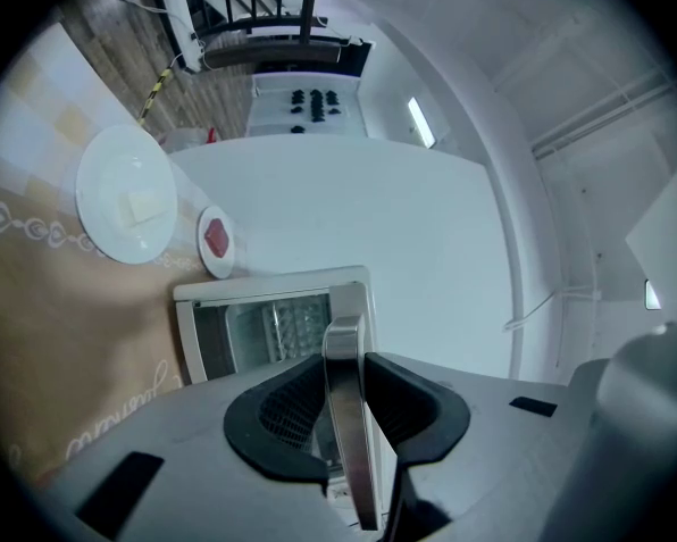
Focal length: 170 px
Query: whether the point at (x=303, y=332) is farther from the viewer than the point at (x=441, y=297)
(yes/no)
Result: No
Query: Where along the depth axis is the point at (x=272, y=347), counting from the camera? Roughly is fine.
Result: 376 millimeters
Query: I want to know how far the point at (x=399, y=163) is from the camera. Roughly is fine.
Result: 658 millimeters
Query: Find the depth of the point at (x=315, y=130). Roughly is fine.
Result: 2505 millimeters
Query: Has the point at (x=212, y=226) got more than 700 millimeters of space between it and the camera? (yes/no)
Result: No
Query: Would the point at (x=356, y=399) be more than 60 millimeters from the camera in this shot? (yes/no)
Result: Yes
Query: Tell me how far it is between the point at (x=212, y=226) and the point at (x=303, y=332). Roughly is fine.
Result: 316 millimeters
